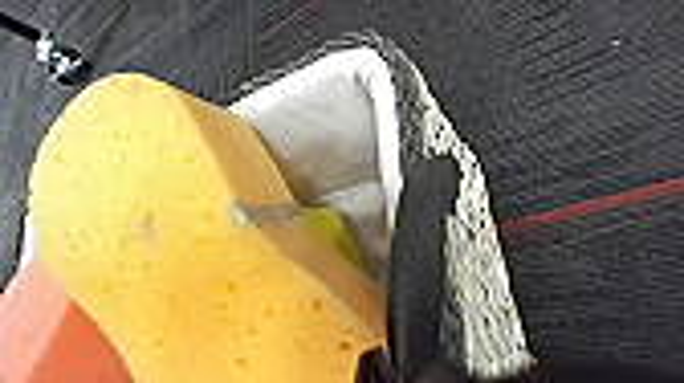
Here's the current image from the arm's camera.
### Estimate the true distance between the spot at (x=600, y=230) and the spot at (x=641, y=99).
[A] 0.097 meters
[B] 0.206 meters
[A] 0.097 meters

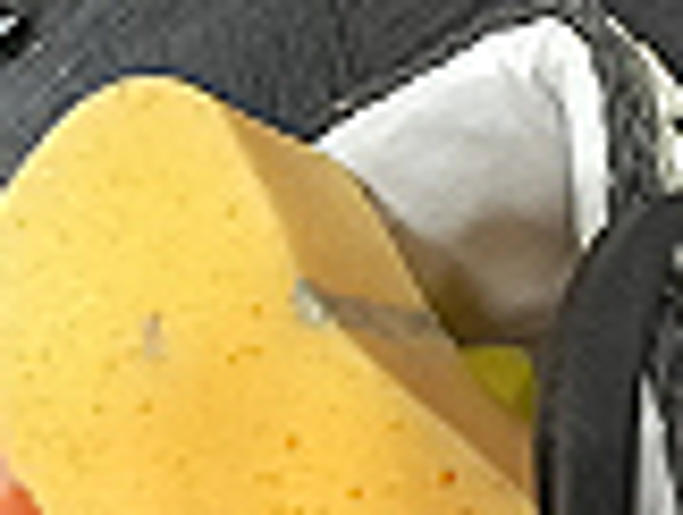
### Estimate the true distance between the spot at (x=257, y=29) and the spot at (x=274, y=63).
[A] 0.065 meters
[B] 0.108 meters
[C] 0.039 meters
[C] 0.039 meters

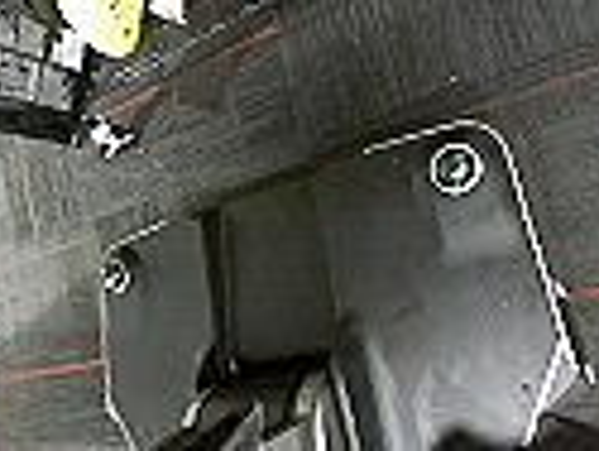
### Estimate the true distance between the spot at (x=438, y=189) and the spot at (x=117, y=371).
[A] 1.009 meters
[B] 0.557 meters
[B] 0.557 meters

